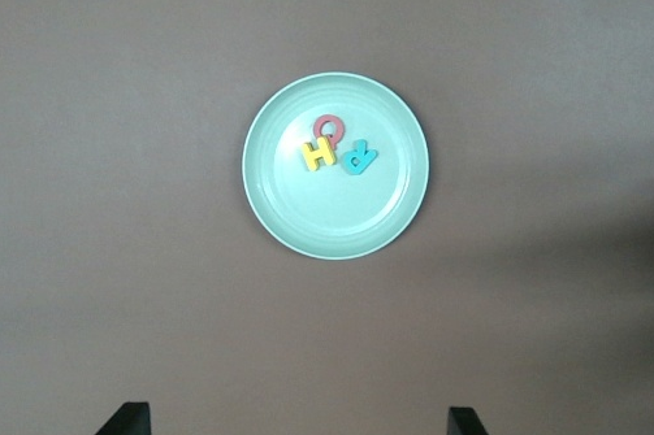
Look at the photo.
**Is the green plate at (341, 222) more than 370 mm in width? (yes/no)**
No

